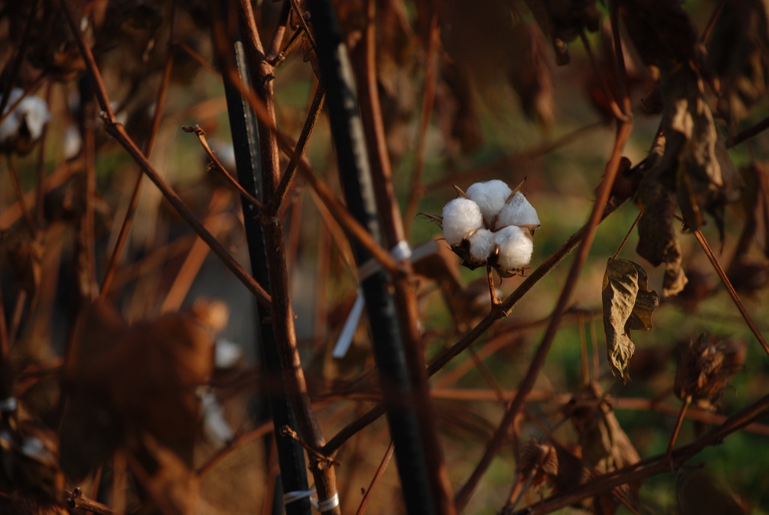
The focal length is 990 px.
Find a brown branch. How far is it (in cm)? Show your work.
Location: (554, 322)
Opposite edges: (461, 506), (631, 125)
Apparent size = sqrt((631 - 461)^2 + (506 - 125)^2) = 417 px
Real size ≈ 23.2 cm
Depth = focal length * real size / apparent size = 990 * 23.2 / 417 = 55.1 cm
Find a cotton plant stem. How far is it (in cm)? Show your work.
Location: (474, 331)
Opposite edges: (324, 451), (617, 207)
Apparent size = sqrt((617 - 324)^2 + (451 - 207)^2) = 381 px
Real size ≈ 25.0 cm
Depth = focal length * real size / apparent size = 990 * 25.0 / 381 = 65.0 cm
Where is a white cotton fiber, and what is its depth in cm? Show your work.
Location: (518, 212)
Opposite edges: (499, 214), (536, 211)
Apparent size = sqrt((536 - 499)^2 + (214 - 211)^2) = 37 px
Real size ≈ 2.5 cm
Depth = focal length * real size / apparent size = 990 * 2.5 / 37 = 66.9 cm
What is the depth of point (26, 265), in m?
0.90
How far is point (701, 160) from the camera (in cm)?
55.5
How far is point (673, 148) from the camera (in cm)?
55.5
